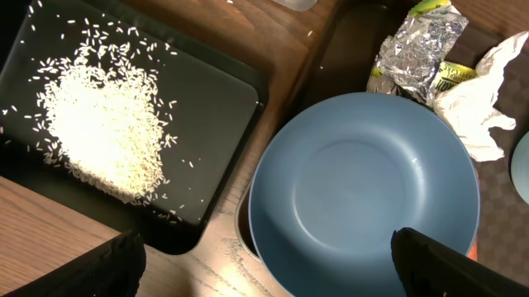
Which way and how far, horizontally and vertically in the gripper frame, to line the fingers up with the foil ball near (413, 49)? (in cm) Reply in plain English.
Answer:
To center the foil ball near (413, 49) on the tool axis, the gripper moves 13.0cm right and 4.8cm up.
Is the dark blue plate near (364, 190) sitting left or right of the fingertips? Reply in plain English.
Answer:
Relative to the gripper, the dark blue plate near (364, 190) is on the right.
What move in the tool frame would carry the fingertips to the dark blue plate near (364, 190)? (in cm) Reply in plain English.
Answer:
Measured from the fingertips in the gripper's own frame, the dark blue plate near (364, 190) lies 10.2cm right, 8.8cm down and 16.1cm forward.
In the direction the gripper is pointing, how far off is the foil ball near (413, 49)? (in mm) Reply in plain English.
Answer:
The forward distance from the fingertips along the tool axis to the foil ball near (413, 49) is 181mm.
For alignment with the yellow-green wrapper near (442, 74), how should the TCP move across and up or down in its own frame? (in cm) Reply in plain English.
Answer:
The in-plane displacement from the gripper axis to the yellow-green wrapper near (442, 74) amounts to 17.1cm right and 2.4cm up.
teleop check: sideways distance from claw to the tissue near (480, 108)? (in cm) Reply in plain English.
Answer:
Laterally, the tissue near (480, 108) lies away from the gripper tips by 19.8cm right.
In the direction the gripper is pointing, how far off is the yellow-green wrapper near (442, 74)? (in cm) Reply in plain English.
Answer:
Projected onto the approach axis, the distance from the fingertips to the yellow-green wrapper near (442, 74) comes to 19.4cm.
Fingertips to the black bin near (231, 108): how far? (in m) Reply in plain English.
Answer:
Measured from the fingertips, the black bin near (231, 108) is 0.198m away.
